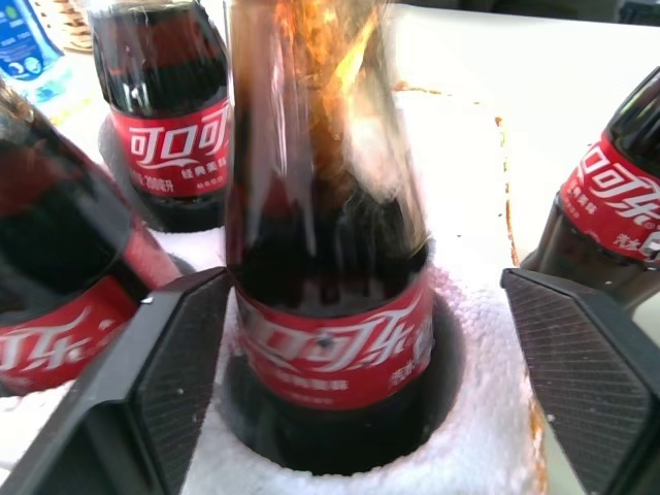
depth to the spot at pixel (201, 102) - 15 cm
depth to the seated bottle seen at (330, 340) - 8 cm
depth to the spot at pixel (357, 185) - 7 cm
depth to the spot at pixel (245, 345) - 10 cm
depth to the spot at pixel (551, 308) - 8 cm
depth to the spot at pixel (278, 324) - 8 cm
